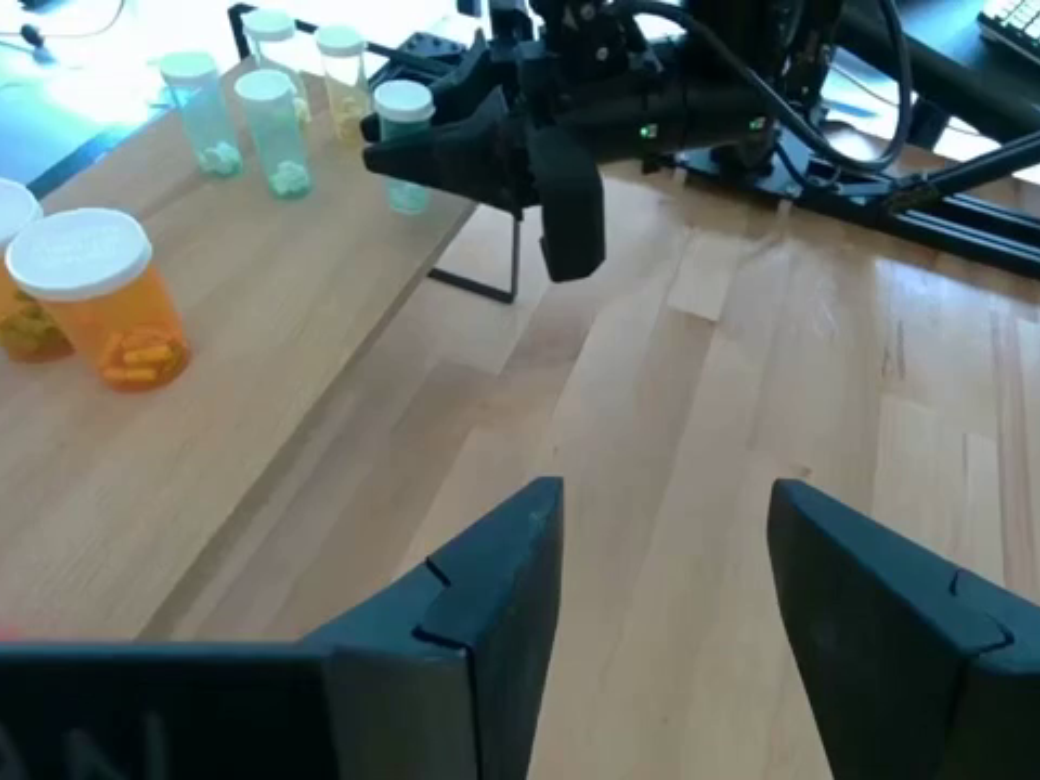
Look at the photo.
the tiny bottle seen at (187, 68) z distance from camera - 34 centimetres
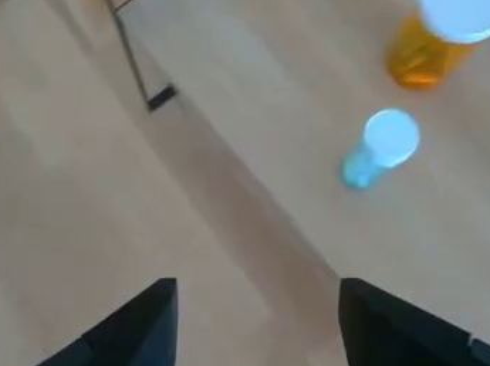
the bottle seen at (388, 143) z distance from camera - 22 centimetres
